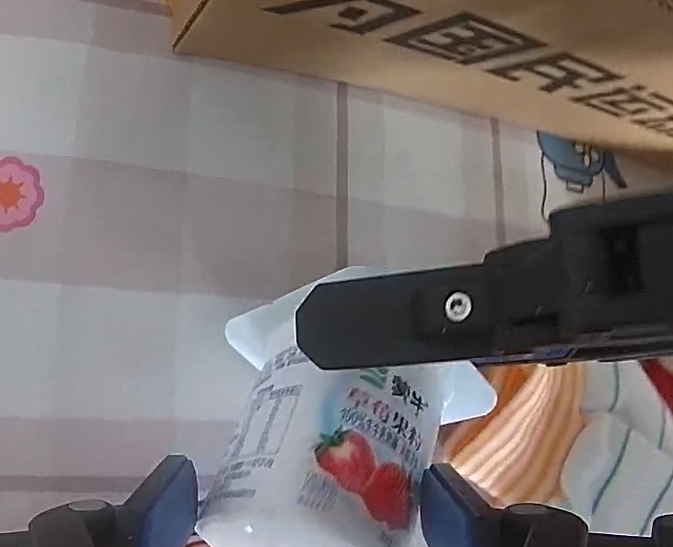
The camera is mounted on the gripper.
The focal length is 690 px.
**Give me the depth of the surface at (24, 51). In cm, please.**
About 18.5 centimetres.

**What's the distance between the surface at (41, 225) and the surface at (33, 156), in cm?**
Estimated: 2.1 centimetres.

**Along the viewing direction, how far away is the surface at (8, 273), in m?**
Estimated at 0.176 metres.

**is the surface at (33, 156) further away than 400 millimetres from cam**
no

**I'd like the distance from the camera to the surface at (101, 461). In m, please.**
The depth is 0.181 metres.

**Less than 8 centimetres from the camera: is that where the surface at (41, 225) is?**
no

